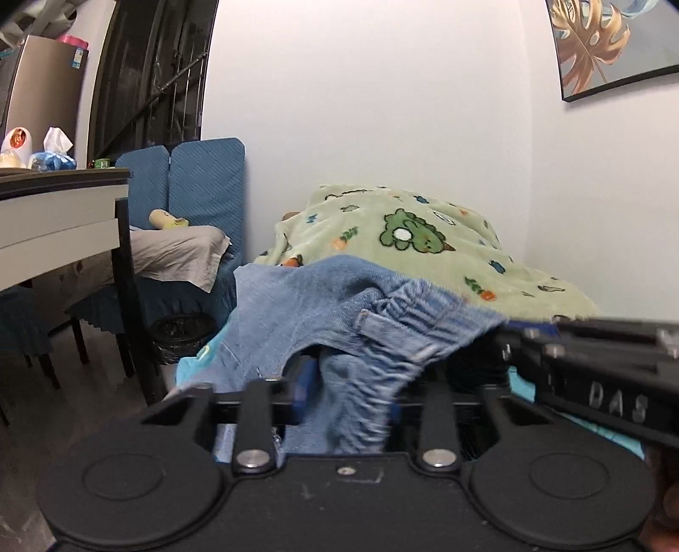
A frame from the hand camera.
Report the depth value at pixel 371,48. Give it in inches. Answer: Looks like 40.1 inches.
What's the spatial distance between pixel 306,31 and the green dinosaur blanket at 424,242 in inches? Answer: ~42.1 inches
Okay, the green dinosaur blanket at 424,242 versus pixel 306,31: which one's closer to the camera? Answer: The closer one is the green dinosaur blanket at 424,242.
Pixel 537,250: less than 56 inches from camera? Return a boolean. Answer: True
Please tell me the depth of pixel 416,130 as seen from the camera. Give it in inches. Answer: Pixel 416,130 sits about 44.3 inches away.
How far away from the viewer does pixel 394,118 sit in inches? Answer: It's roughly 43.8 inches from the lens.
